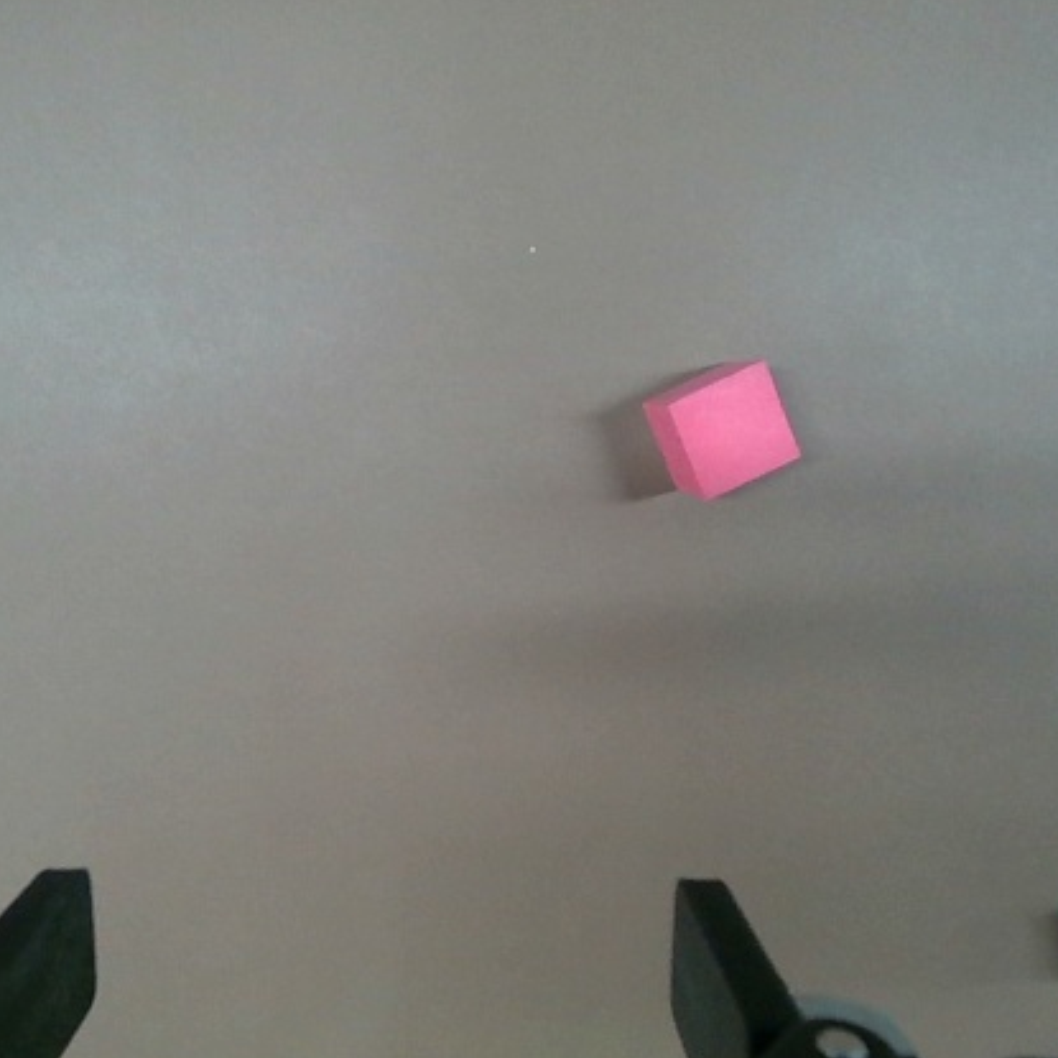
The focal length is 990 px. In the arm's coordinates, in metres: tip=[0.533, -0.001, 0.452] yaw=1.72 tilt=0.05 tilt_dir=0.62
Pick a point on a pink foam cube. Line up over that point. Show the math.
Pink foam cube: at (720, 424)
Going straight down, the gripper lands at: (413, 563)
Offset right in the image ≈ 0.173 m
Offset up in the image ≈ 0.083 m
Image right, in the arm's axes = (cos(yaw), sin(yaw)) = (cos(1.72), sin(1.72)) = (-0.149, 0.989)
Image up, in the arm's axes = (-sin(yaw), cos(yaw)) = (-0.989, -0.149)
Move = offset right * image right + offset up * image up = 0.173 * (-0.149, 0.989) + 0.083 * (-0.989, -0.149) = (-0.108, 0.159) m
Goal = tip + move = (0.533, -0.001) + (-0.108, 0.159) = (0.425, 0.158) m
Length of the move = sqrt((-0.108)^2 + 0.159^2) = 0.192 m
Lined up before moving (within 0.02 m)? 0.192 >= 0.02, so no
